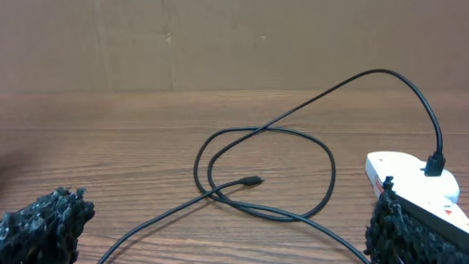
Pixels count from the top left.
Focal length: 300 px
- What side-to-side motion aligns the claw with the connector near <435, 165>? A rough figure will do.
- 193 mm right
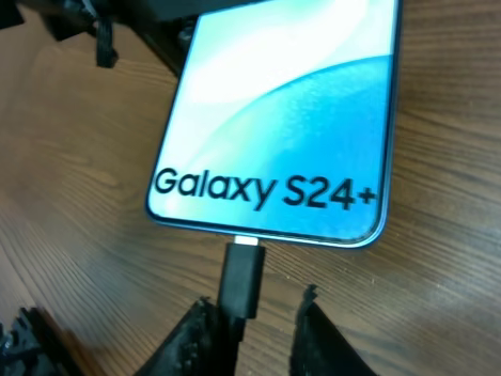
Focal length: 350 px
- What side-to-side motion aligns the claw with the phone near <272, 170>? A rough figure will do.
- 3 mm right
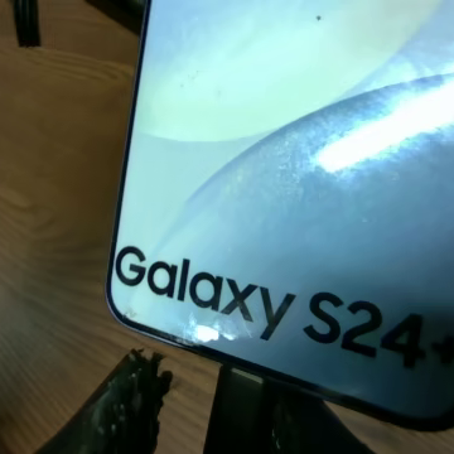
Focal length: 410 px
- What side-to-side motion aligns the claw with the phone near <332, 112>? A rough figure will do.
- 21 mm right
